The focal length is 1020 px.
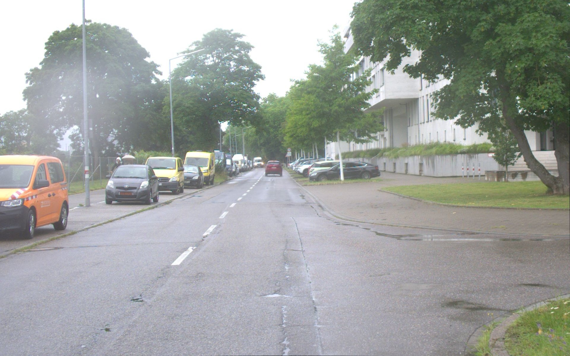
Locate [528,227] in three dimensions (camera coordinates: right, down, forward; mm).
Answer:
(5166, 1104, 21395)

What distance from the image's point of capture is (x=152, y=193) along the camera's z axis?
3810cm

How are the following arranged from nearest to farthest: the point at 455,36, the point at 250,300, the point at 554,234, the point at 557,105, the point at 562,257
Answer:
the point at 250,300 < the point at 562,257 < the point at 554,234 < the point at 557,105 < the point at 455,36

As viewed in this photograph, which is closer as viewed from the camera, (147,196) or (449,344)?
(449,344)

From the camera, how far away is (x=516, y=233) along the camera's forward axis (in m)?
20.3

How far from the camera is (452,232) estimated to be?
21509 millimetres

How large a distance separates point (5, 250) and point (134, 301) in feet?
26.9

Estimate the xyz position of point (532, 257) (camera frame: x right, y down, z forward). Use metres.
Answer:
(3.82, 1.26, 15.55)

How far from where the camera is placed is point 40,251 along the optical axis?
1862 centimetres

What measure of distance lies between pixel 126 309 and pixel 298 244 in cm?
804

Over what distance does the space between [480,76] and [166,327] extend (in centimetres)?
2073

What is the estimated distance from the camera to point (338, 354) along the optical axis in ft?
26.6

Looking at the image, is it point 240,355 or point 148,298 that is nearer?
point 240,355

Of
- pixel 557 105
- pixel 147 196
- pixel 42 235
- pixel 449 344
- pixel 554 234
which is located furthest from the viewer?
pixel 147 196

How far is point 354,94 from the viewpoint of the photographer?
63.7m

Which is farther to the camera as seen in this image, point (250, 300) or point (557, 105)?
point (557, 105)

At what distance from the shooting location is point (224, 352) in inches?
322

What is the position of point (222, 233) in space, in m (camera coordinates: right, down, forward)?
(-1.27, 1.24, 21.31)

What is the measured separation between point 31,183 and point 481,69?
13.7m

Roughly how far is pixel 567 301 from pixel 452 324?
163 centimetres

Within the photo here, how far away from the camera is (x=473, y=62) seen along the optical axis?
29.7 metres

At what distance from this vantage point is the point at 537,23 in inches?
1070

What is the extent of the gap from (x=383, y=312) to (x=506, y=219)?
13.8m
